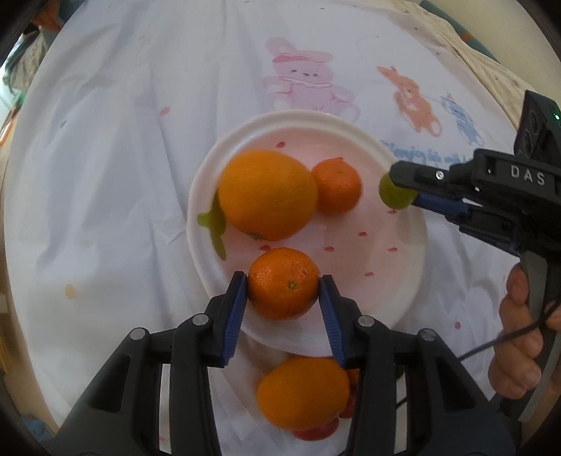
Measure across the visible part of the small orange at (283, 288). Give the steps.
Real span ≈ 4.2 cm
Edge pixels: (283, 247), (283, 320)
Span in pixels = 320 - 247 = 73 px
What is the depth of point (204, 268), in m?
0.124
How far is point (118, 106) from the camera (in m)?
0.140
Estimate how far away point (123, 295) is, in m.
0.108
